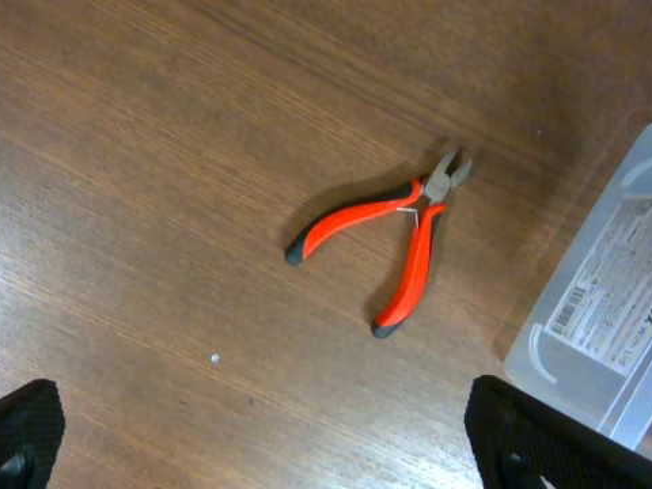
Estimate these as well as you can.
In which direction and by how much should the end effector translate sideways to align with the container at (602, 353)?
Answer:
Right 14.6 centimeters
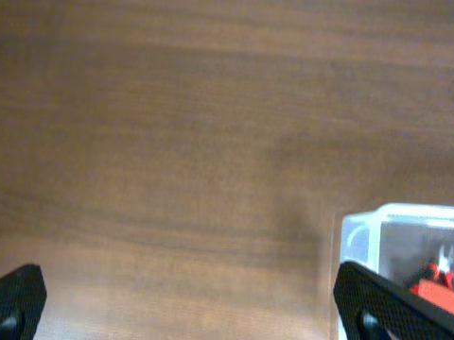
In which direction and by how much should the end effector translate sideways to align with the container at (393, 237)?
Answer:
Right 24.3 centimeters
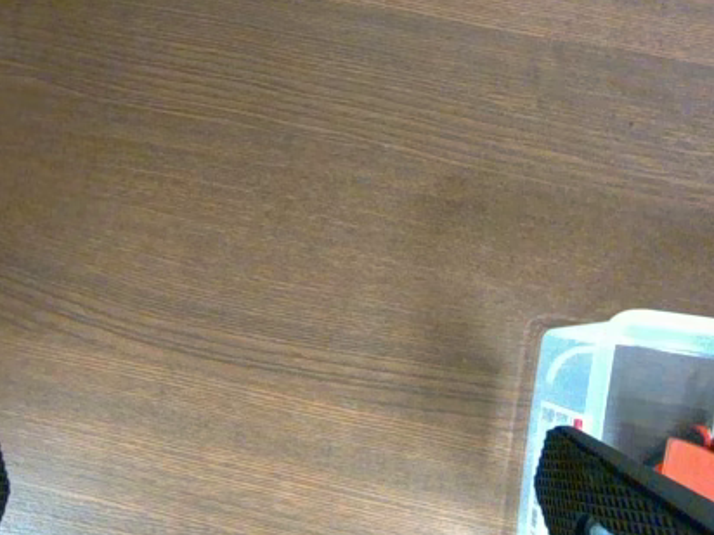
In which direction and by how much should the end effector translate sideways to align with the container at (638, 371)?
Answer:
Right 24.1 centimeters
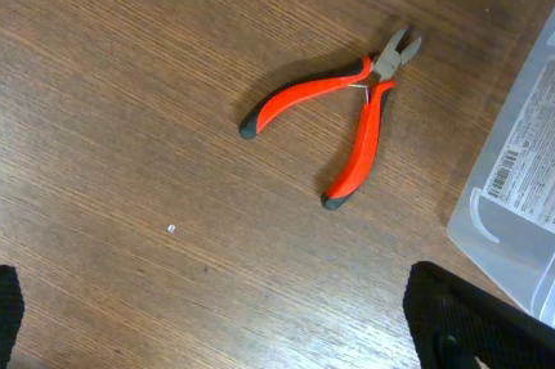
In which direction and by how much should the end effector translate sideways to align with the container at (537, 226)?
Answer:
Right 14.9 centimeters
